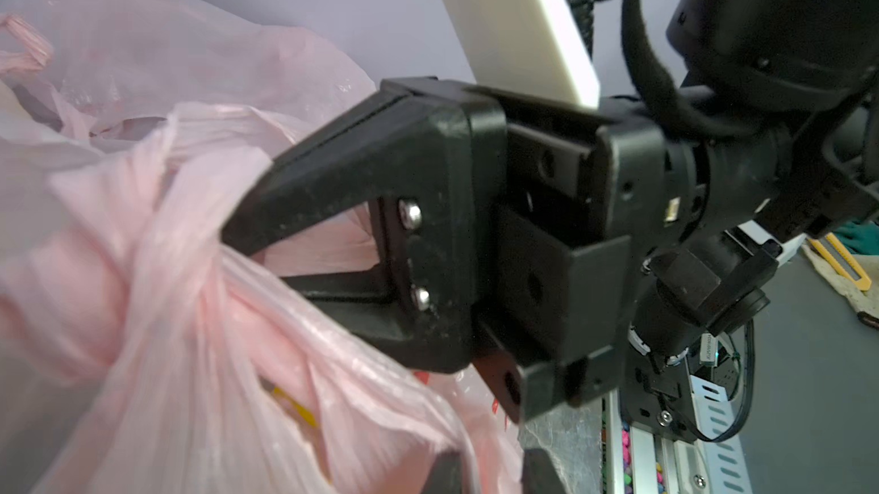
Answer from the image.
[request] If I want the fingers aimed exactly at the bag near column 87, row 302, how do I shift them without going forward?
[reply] 7.2 centimeters left and 5.0 centimeters up
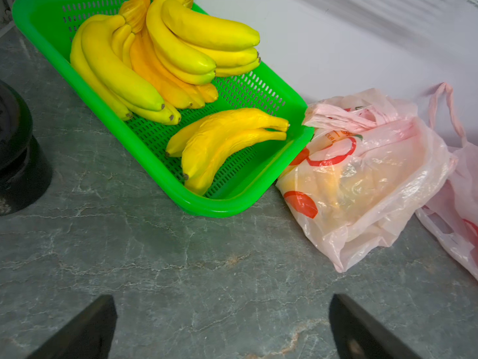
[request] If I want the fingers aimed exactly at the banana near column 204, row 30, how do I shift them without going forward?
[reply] 1.6 centimeters left and 12.7 centimeters up
